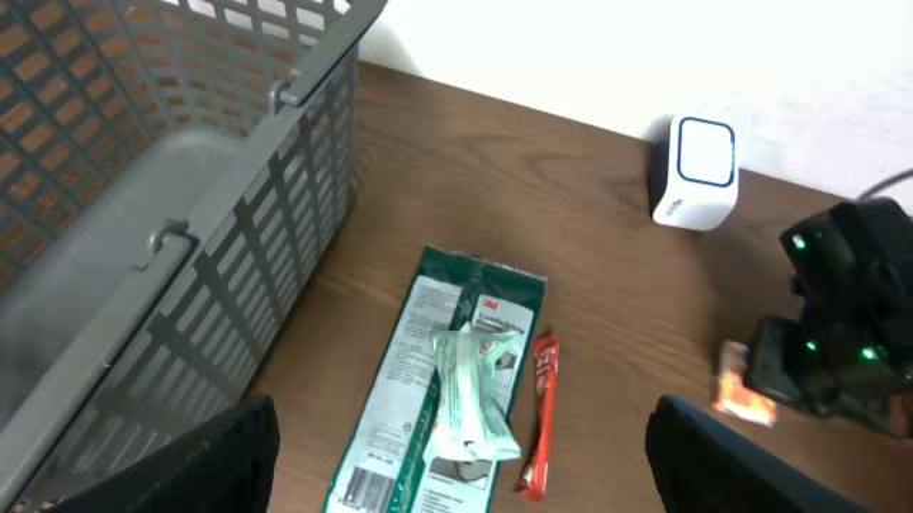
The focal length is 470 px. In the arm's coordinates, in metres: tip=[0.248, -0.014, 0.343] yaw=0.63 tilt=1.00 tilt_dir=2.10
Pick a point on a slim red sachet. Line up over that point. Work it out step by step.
Slim red sachet: pixel (531, 486)
Where the gripper would land: (393, 505)
Error right in the image ≈ 0.116 m
Error up in the image ≈ 0.015 m
Image right, in the arm's axes = (cos(yaw), sin(yaw)) = (cos(0.63), sin(0.63)) = (0.808, 0.589)
Image up, in the arm's axes = (-sin(yaw), cos(yaw)) = (-0.589, 0.808)
Move = error right × image right + error up × image up = 0.116 × (0.808, 0.589) + 0.015 × (-0.589, 0.808) = (0.085, 0.080) m
Goal = tip + move = (0.248, -0.014) + (0.085, 0.080) = (0.333, 0.066) m
Length of the move = √(0.085² + 0.080²) = 0.117 m
Lined up already (within 0.02 m)? 0.117 ≥ 0.02, so no
